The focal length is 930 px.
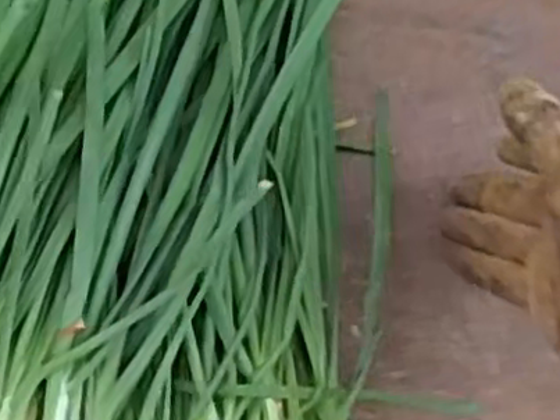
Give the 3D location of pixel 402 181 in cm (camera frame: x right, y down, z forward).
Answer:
(6.3, -1.6, 51.2)

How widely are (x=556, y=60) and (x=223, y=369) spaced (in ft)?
0.927

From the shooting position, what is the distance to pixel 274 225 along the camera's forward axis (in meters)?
0.431

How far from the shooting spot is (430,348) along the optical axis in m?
0.470

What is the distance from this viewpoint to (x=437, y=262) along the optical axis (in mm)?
492

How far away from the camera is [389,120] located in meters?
0.526

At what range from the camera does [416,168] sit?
514 millimetres

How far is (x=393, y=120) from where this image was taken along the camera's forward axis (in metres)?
0.526

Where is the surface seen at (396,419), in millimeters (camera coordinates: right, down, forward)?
(53, 98, 459)

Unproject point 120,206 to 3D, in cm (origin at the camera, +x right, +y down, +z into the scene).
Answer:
(-6.8, -0.1, 39.3)

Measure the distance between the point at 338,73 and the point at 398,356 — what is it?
16.2 cm

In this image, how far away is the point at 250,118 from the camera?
1.417 ft

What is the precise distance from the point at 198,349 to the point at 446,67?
242 millimetres

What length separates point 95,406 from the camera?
363 mm

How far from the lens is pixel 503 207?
1.557 ft
